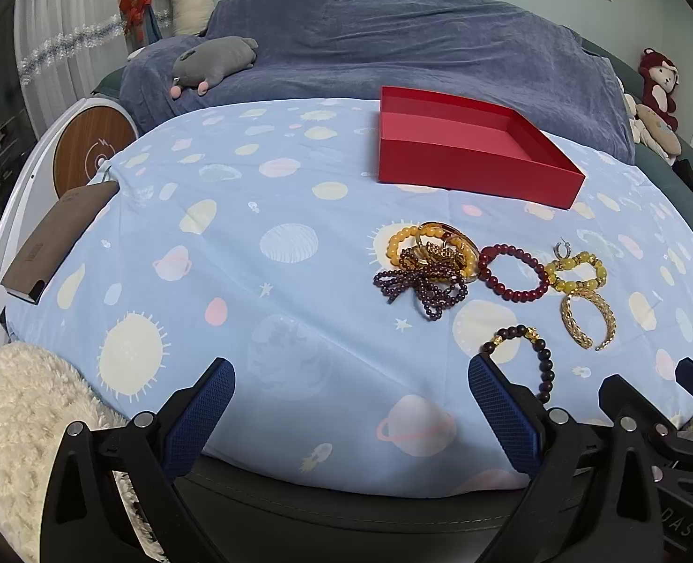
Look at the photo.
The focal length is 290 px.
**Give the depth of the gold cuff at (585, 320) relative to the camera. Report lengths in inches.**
~6.6 inches

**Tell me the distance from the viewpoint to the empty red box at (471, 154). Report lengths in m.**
~0.237 meters

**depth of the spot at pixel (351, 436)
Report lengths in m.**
~0.131 meters

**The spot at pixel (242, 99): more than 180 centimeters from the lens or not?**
no

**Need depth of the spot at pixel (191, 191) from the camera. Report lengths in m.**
~0.278 meters

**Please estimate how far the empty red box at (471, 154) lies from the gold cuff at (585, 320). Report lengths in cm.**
~18.2 centimeters

